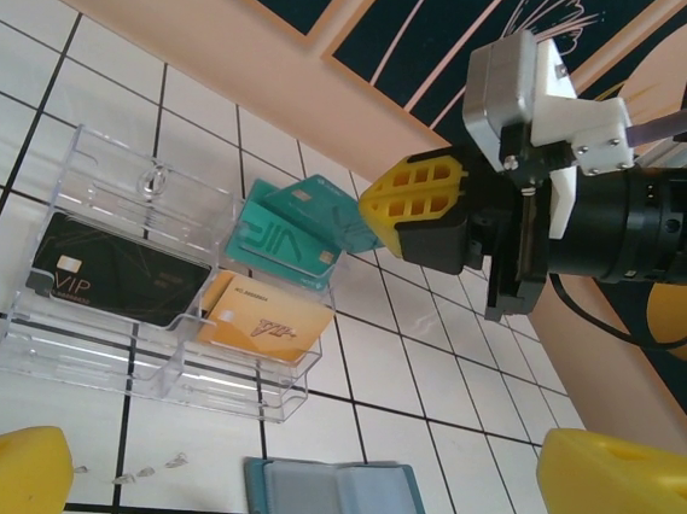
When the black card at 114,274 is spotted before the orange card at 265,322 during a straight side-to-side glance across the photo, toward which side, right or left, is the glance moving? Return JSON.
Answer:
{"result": "right"}
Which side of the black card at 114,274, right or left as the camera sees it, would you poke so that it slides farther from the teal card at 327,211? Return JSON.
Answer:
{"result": "right"}
